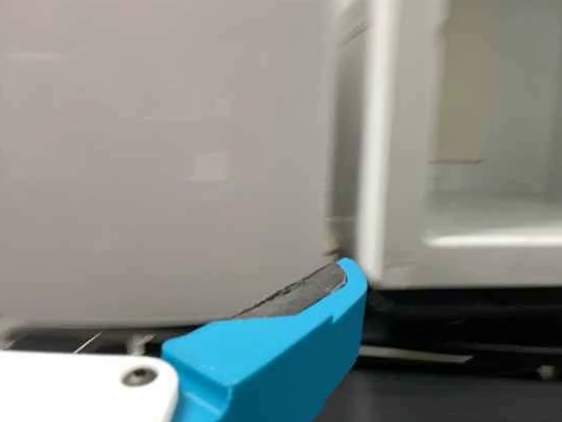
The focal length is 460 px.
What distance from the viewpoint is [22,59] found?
1.169ft

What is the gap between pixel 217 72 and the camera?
0.35 m

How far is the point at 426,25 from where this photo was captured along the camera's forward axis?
1.062ft

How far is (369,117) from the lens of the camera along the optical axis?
357mm

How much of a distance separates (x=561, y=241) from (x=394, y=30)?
7.92 inches

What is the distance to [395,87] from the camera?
33.0cm

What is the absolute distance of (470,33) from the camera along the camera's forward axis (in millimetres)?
564

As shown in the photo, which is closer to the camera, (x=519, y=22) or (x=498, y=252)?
(x=498, y=252)

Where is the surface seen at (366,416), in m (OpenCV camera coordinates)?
(0.050, 0.121, 0.274)

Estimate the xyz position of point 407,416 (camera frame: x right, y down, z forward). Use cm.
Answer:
(7.4, 12.0, 27.3)

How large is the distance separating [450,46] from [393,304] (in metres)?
0.36

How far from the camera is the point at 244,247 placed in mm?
372

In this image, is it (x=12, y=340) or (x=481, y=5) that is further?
(x=481, y=5)

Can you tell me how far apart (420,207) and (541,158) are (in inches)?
14.17

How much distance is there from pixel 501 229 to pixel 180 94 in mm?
281

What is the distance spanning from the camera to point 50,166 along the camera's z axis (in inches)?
14.52

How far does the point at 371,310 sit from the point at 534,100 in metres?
0.40

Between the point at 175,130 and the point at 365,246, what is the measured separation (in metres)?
0.17

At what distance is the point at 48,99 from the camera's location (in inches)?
14.18

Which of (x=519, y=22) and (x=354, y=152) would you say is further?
(x=519, y=22)

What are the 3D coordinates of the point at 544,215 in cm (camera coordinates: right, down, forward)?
(26.7, 0.5, 47.2)
